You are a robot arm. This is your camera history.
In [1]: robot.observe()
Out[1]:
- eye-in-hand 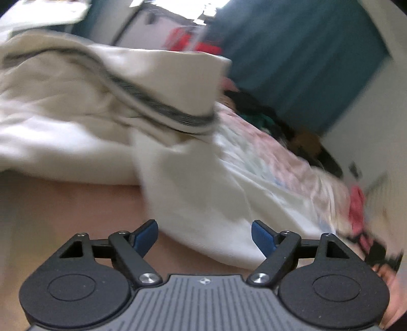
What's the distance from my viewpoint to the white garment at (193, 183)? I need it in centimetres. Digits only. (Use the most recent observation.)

23.3

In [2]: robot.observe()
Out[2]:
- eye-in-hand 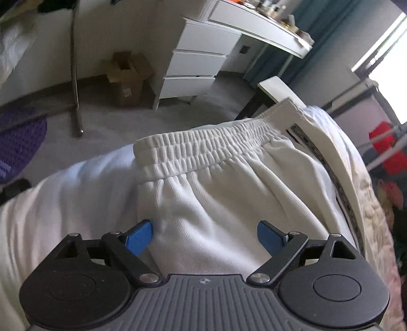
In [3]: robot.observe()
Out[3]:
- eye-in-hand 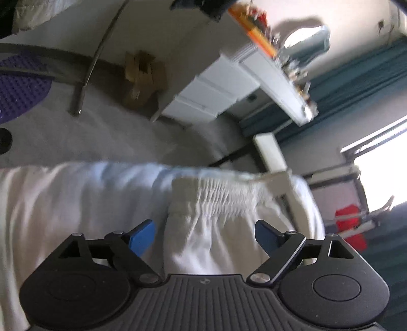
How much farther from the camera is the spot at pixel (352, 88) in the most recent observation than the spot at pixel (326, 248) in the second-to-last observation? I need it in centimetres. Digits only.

129.7

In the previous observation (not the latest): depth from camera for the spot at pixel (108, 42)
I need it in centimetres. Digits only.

92.8

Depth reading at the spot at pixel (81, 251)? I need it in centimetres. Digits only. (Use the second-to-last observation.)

6.9

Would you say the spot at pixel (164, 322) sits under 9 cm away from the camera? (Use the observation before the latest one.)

yes

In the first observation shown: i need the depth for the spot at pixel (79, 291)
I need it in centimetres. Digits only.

4.5

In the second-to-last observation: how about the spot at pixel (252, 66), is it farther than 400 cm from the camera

no

